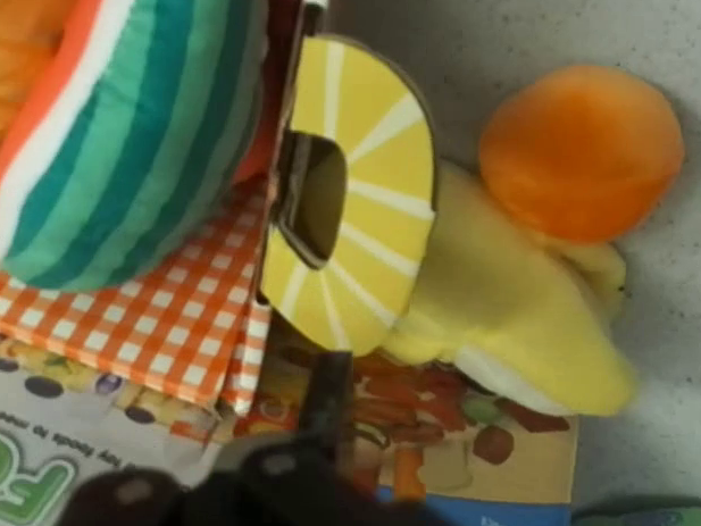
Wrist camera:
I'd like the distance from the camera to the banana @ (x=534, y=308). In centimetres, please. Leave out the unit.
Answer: 25.3
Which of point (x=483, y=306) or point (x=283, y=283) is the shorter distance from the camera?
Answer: point (x=283, y=283)
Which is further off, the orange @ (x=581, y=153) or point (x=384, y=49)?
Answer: point (x=384, y=49)
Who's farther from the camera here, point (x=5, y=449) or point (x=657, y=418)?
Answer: point (x=657, y=418)
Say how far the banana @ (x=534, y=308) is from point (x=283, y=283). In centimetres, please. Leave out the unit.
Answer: 8.4
